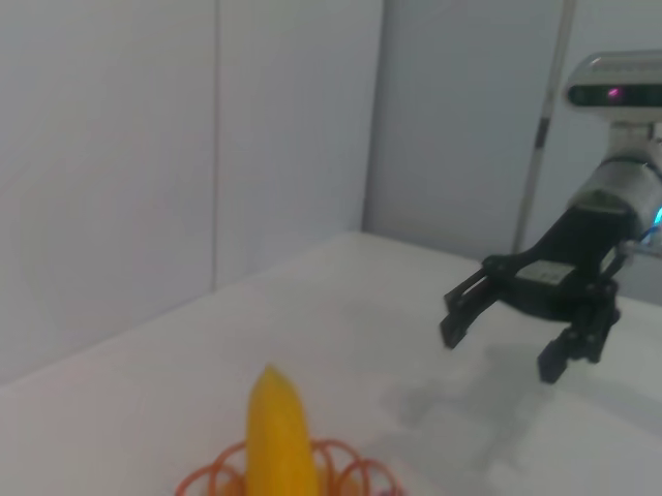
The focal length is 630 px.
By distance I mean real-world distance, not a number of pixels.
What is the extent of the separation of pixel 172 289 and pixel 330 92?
350 millimetres

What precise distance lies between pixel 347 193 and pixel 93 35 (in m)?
0.509

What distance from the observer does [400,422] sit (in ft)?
1.650

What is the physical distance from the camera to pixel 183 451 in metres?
0.447

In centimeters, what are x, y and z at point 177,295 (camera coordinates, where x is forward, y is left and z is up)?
(66.8, 15.5, -4.7)

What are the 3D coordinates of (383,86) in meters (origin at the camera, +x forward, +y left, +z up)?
(0.944, -0.088, 0.246)

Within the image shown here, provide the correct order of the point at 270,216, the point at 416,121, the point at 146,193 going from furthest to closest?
the point at 416,121
the point at 270,216
the point at 146,193

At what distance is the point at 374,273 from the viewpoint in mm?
821

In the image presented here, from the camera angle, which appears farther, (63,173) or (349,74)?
(349,74)

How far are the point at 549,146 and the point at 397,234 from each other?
26.1 centimetres

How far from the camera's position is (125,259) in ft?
1.928

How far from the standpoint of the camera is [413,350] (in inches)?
24.39

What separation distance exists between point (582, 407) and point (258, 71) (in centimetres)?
46.5

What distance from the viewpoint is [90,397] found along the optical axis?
50.0 centimetres

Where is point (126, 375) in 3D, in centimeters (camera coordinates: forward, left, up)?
(53.5, 16.6, -10.6)

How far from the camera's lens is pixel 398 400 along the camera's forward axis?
1.748 feet

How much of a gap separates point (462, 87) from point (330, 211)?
0.254 meters

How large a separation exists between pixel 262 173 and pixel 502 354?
33.8 cm

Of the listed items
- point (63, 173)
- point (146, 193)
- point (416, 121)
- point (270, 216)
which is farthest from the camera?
point (416, 121)

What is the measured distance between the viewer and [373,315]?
693mm

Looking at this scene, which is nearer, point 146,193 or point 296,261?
point 146,193

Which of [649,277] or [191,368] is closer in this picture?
[191,368]

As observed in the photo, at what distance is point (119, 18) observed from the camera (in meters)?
0.515
